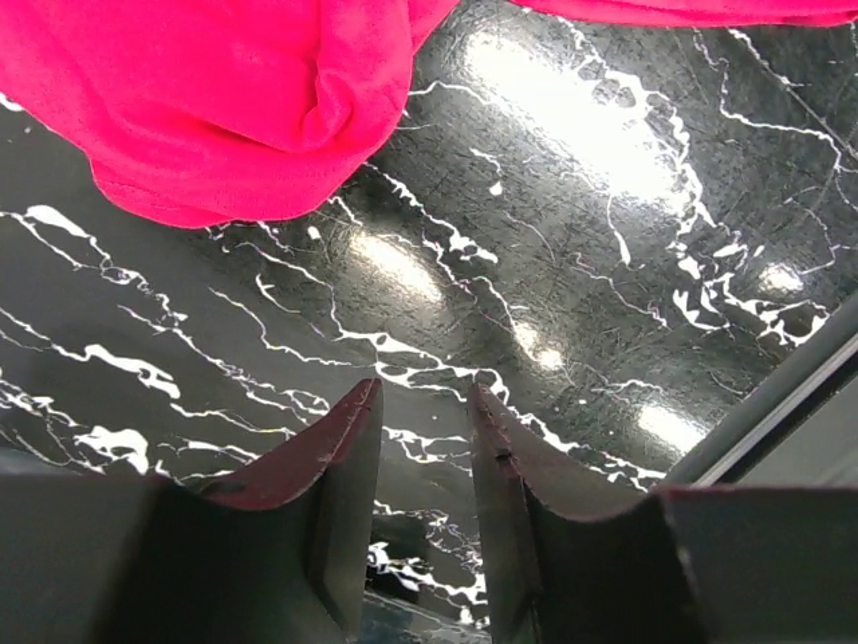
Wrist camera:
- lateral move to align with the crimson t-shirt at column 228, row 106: 7.6 centimeters left
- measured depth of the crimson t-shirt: 19.9 centimeters
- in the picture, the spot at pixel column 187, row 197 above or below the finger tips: above
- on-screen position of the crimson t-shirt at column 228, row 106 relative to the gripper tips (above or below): above
